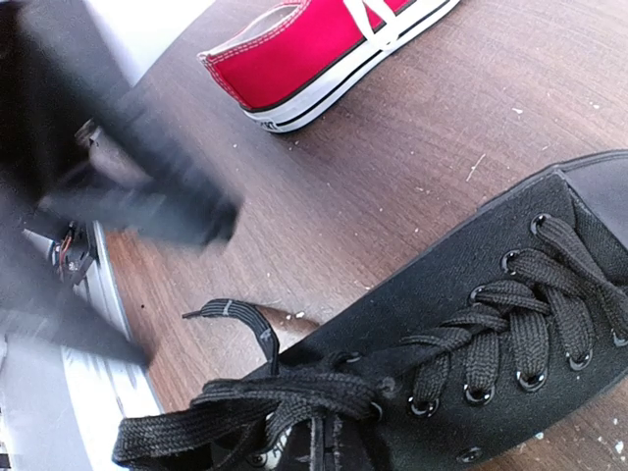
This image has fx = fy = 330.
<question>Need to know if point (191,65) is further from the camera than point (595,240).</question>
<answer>Yes.</answer>
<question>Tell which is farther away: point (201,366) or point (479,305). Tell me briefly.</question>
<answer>Farther: point (201,366)</answer>
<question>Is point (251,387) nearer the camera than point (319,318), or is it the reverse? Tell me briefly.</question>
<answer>Point (251,387), I think.</answer>
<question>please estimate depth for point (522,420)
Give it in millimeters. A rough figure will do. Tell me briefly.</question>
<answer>About 73 millimetres from the camera.</answer>
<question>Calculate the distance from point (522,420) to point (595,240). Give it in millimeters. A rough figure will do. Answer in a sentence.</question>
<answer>That's roughly 60 millimetres.</answer>
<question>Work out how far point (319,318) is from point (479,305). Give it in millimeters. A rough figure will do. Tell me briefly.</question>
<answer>Looks like 91 millimetres.</answer>
